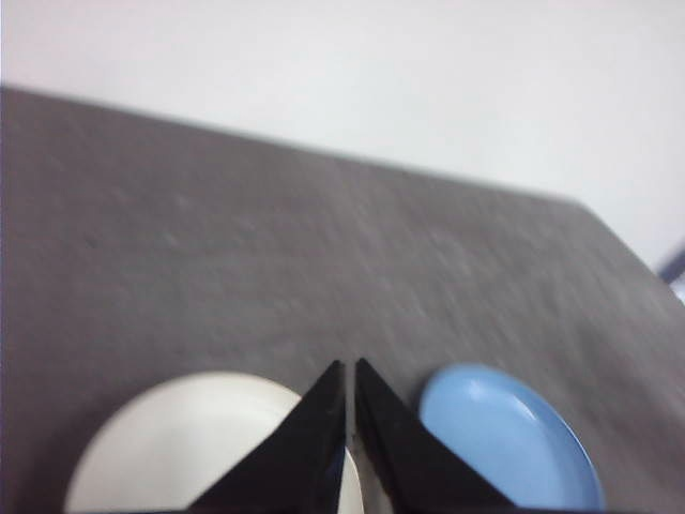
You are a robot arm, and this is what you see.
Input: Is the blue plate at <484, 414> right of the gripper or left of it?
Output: Right.
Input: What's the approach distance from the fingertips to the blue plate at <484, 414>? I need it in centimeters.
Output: ~32.0 cm.
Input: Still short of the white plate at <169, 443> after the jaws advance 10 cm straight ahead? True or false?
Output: True.
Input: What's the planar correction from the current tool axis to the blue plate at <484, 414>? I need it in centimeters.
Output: Right by 14.0 cm, down by 26.6 cm.
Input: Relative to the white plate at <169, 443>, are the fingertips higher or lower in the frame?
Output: Higher.
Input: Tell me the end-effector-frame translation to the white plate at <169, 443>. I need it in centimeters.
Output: Left by 13.8 cm, down by 19.1 cm, forward by 19.2 cm.
